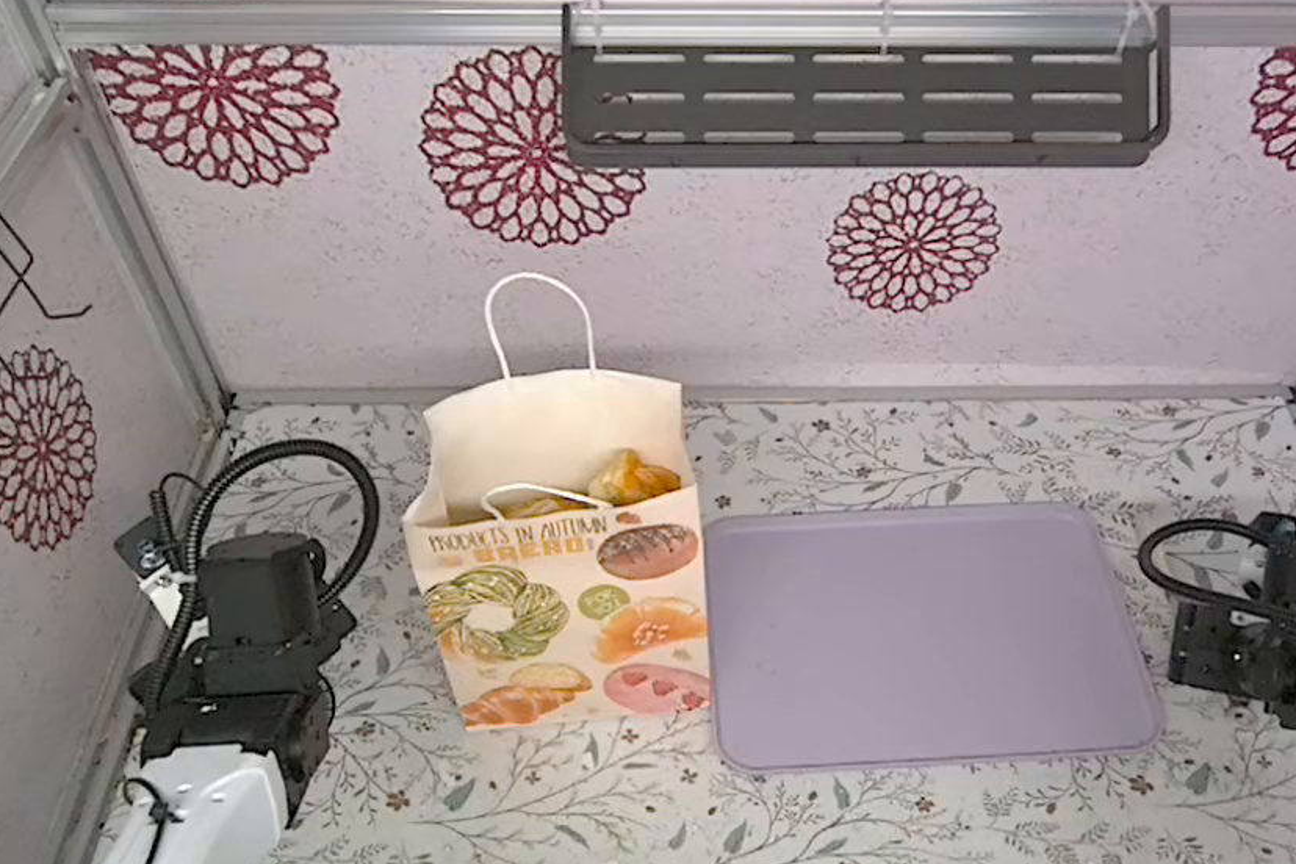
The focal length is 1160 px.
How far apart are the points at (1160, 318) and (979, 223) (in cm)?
24.2
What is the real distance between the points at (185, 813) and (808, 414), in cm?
80.1
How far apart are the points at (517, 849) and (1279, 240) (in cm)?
91.1
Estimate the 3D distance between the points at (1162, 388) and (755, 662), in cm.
57.2
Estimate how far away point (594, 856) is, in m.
0.921
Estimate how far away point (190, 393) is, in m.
1.238
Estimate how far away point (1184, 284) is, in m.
1.182
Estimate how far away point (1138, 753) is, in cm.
97.3
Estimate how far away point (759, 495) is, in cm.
115.9
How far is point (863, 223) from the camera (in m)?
1.131
